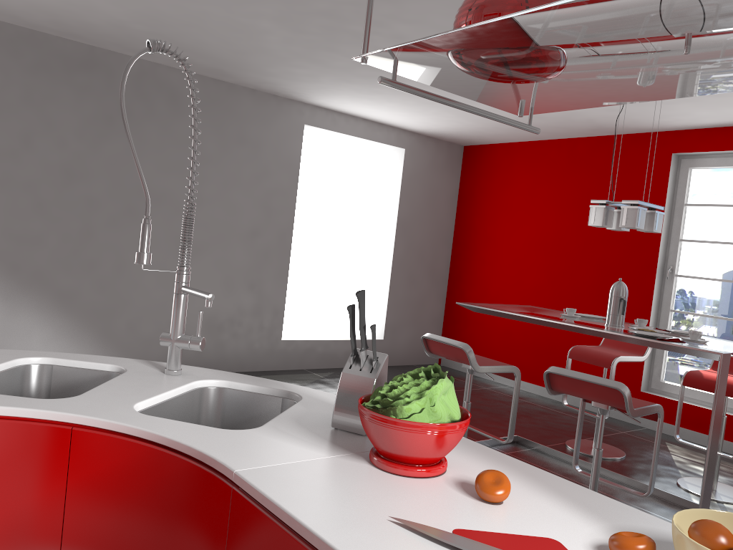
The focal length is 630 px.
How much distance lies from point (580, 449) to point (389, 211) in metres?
3.39

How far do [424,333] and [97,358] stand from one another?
18.6 feet

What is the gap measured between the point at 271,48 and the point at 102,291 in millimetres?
2362

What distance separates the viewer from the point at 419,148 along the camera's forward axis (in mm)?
7037

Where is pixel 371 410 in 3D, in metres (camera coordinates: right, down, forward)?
(0.01, 0.27, 1.26)

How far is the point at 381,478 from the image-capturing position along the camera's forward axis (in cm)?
119

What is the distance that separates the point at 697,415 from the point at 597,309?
1.25m

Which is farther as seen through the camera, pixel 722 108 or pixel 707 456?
pixel 722 108

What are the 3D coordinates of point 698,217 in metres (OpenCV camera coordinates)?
(2.85, -0.49, 5.43)

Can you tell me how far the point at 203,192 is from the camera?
18.2 feet

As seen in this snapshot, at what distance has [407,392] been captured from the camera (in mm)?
1228

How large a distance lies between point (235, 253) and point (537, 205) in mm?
3122

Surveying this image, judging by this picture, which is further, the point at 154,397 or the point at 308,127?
the point at 308,127

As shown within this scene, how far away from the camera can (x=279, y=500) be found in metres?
1.04

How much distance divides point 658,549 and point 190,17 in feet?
12.8

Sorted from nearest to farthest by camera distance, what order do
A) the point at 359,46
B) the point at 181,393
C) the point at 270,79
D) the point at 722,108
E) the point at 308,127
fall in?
the point at 181,393 → the point at 359,46 → the point at 722,108 → the point at 270,79 → the point at 308,127

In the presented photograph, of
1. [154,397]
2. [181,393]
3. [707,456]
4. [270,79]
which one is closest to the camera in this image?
[154,397]

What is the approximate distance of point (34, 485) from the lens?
1.37 m

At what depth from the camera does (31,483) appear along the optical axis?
1.37 m

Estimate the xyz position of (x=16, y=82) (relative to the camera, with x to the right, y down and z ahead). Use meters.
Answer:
(-2.53, -1.39, 4.59)

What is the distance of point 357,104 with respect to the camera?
5.91 metres

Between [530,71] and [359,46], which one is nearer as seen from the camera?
[530,71]

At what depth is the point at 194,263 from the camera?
5.57 m
